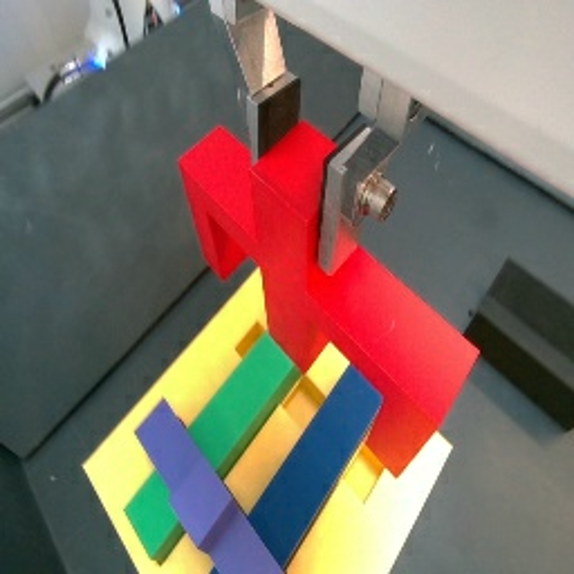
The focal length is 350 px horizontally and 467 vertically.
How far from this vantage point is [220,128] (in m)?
0.213

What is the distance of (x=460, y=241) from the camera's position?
18.14 inches

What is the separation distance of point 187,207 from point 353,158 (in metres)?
0.344

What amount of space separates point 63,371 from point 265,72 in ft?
1.148

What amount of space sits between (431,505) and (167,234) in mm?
358

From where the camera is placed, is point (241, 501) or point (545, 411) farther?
point (545, 411)

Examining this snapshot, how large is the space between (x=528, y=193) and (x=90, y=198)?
1.859 ft

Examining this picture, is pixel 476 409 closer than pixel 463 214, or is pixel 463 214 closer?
pixel 476 409

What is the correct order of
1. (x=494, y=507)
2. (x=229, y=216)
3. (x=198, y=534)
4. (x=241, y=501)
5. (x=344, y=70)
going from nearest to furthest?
(x=229, y=216) → (x=198, y=534) → (x=241, y=501) → (x=494, y=507) → (x=344, y=70)

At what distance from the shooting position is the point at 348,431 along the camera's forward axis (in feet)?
0.932

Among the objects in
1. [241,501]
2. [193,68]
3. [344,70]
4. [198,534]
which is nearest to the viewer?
[198,534]

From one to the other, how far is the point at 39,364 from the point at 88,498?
115mm

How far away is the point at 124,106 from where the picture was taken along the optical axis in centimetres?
39.1

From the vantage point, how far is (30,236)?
1.149 feet

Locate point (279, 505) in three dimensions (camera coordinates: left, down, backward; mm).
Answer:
(1, 122, -263)

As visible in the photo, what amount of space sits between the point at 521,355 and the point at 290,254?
31.3 cm

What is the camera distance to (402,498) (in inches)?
11.27

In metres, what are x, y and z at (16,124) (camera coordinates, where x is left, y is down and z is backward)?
(0.258, -0.121, -0.341)

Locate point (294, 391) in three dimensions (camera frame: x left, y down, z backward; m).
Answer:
(-0.014, 0.076, -0.349)

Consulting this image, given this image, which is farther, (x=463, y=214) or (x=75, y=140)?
(x=463, y=214)

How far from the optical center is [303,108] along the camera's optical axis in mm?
514

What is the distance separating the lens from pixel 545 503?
327 millimetres

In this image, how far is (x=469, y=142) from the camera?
0.530 m
